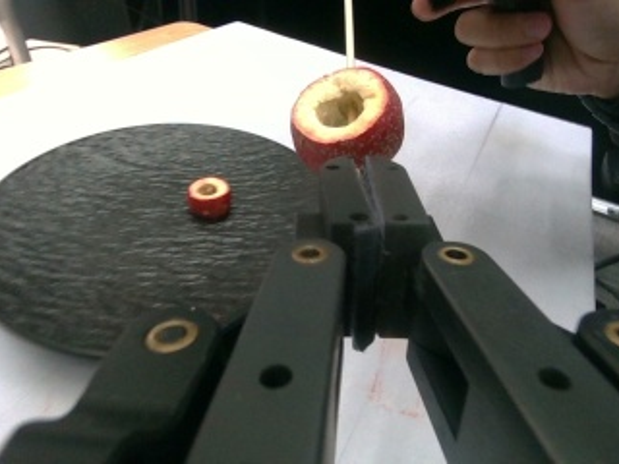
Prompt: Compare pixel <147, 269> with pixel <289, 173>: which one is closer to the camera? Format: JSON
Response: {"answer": "pixel <147, 269>"}

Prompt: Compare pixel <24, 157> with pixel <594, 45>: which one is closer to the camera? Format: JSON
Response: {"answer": "pixel <594, 45>"}

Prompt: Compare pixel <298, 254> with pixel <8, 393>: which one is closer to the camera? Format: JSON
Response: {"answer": "pixel <298, 254>"}

